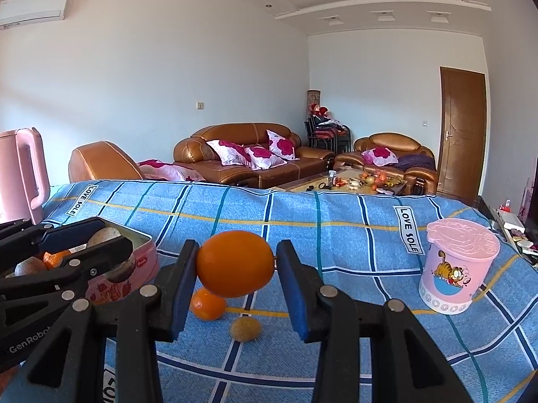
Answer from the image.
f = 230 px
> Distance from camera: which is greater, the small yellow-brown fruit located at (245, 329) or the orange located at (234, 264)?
small yellow-brown fruit
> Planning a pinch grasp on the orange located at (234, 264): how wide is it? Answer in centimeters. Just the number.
3.8
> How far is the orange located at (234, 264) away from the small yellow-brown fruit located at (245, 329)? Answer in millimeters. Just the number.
109
